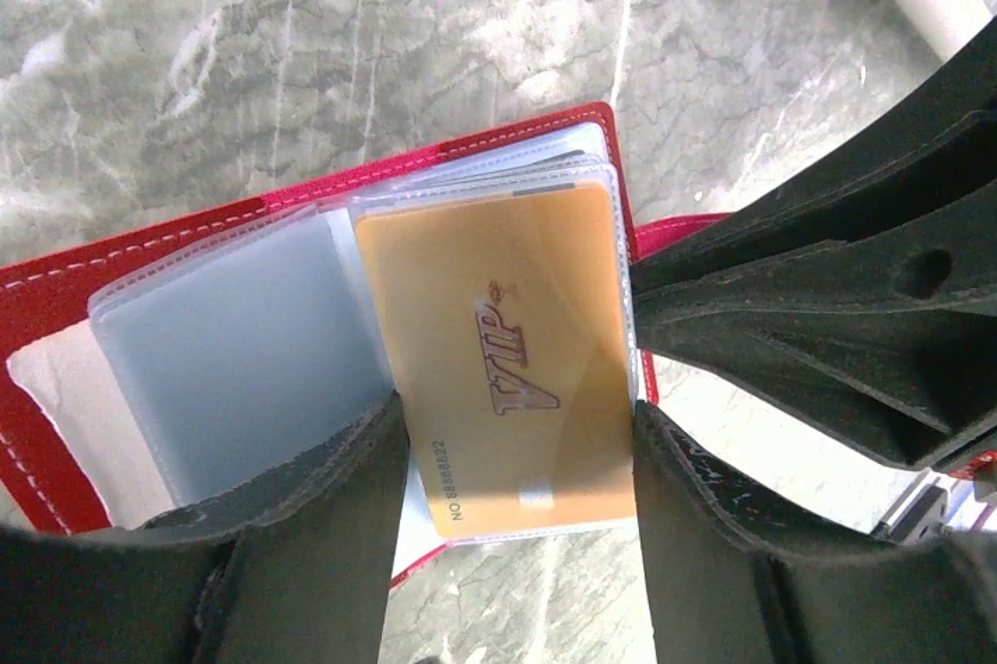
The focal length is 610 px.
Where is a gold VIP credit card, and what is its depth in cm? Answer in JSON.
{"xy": [491, 271], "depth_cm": 12.9}
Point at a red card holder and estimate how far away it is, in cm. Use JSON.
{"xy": [21, 301], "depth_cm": 10.1}
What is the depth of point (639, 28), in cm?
18.4
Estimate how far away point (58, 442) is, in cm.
10.6
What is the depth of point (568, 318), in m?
0.13
